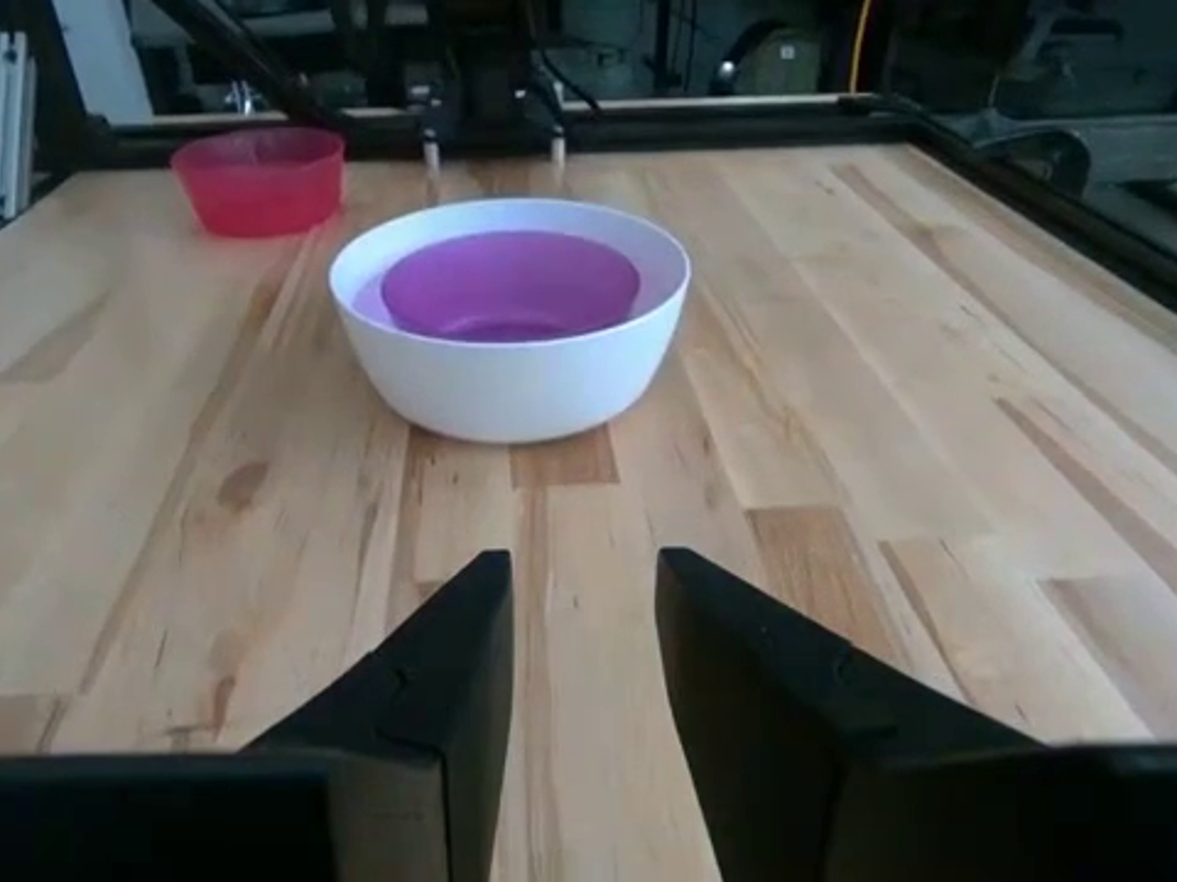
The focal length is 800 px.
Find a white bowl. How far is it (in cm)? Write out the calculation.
Location: (511, 363)
Endpoints: (342, 320), (680, 320)
Apparent size = 680 − 342 = 338 px
Actual size ≈ 14.2 cm
Depth = focal length × actual size ÷ apparent size = 800 × 14.2 ÷ 338 = 33.6 cm
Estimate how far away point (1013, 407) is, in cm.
36.2
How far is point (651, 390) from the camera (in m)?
0.380
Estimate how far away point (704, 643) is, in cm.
8.4
